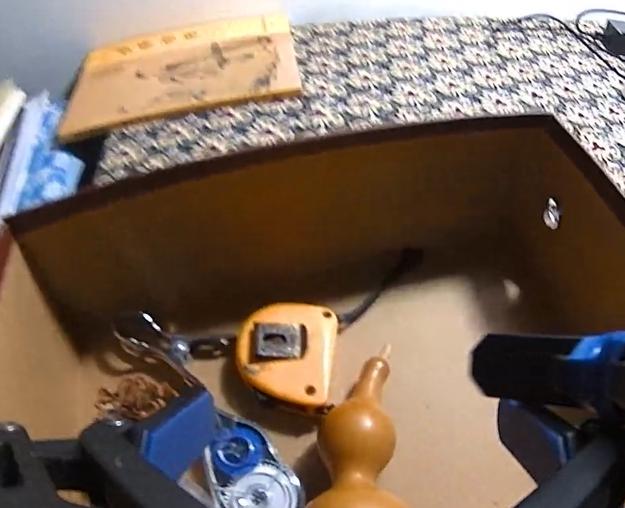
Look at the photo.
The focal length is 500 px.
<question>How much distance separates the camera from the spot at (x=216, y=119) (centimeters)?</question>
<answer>approx. 45.2 cm</answer>
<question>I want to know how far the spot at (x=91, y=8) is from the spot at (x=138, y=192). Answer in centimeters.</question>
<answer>approx. 42.3 cm</answer>
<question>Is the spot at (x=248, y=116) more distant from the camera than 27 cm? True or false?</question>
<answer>true</answer>
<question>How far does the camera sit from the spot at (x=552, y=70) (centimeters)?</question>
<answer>approx. 49.5 cm</answer>
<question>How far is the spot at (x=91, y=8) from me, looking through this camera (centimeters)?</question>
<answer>approx. 51.2 cm</answer>
